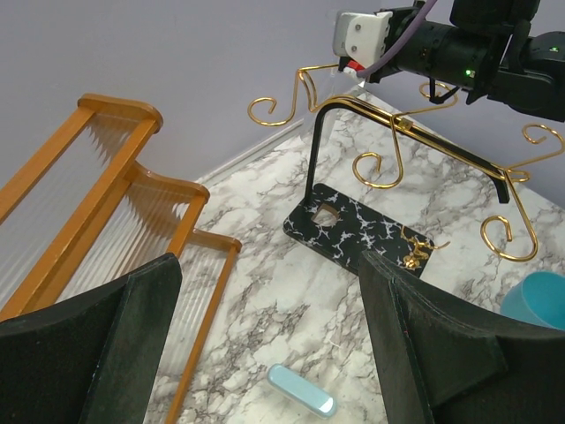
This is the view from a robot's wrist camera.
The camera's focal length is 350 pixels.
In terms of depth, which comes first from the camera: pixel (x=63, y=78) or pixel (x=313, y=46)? Pixel (x=63, y=78)
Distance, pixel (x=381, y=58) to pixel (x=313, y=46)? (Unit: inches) About 17.3 inches
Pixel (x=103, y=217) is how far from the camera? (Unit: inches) About 19.4 inches
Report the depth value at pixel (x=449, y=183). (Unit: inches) About 30.1 inches
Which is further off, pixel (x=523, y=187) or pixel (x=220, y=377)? Pixel (x=523, y=187)
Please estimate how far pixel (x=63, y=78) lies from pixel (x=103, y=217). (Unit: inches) About 7.5 inches
